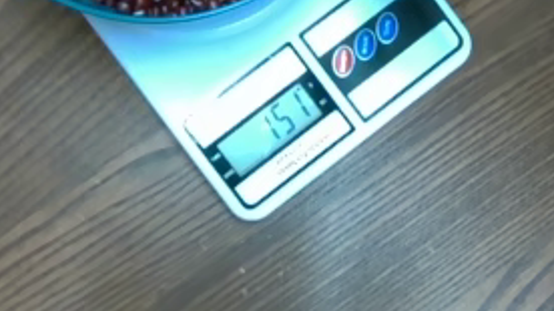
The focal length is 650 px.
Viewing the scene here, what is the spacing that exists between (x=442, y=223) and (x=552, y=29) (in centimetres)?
12.4

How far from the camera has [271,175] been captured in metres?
0.33

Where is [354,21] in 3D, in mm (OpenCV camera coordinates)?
(40, -69, 331)

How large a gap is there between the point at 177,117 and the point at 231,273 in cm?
8.5

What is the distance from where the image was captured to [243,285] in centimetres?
33.9

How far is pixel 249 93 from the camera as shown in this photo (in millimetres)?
327

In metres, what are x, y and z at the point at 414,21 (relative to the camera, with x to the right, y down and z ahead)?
(0.071, -0.070, 0.334)

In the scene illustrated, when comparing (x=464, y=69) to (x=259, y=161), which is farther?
(x=464, y=69)

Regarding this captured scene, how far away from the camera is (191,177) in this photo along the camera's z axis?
34.3cm

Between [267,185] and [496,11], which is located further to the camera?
[496,11]

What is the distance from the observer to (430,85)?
0.34m

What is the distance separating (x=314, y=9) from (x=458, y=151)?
0.353ft

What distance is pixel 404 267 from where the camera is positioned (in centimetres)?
34.1

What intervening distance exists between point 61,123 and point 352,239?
16.5 cm

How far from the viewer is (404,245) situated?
1.122ft

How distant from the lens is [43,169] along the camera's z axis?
343 mm
